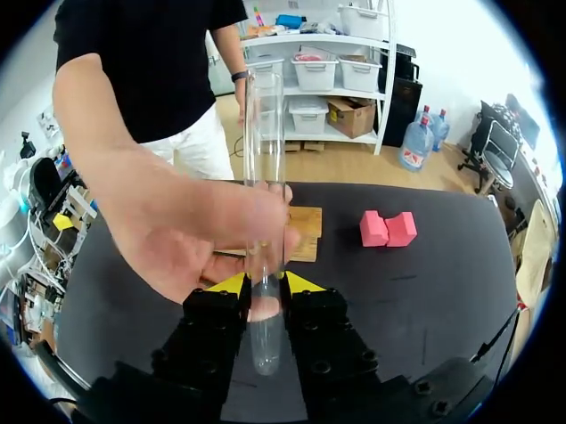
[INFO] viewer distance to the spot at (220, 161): 0.67 m
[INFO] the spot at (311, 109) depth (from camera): 1.29 m
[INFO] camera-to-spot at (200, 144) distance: 0.56 m
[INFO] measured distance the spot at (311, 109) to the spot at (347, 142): 0.53 m
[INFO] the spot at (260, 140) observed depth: 0.09 m
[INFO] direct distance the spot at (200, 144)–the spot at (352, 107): 1.20 m
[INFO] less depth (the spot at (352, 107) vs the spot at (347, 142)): the spot at (352, 107)
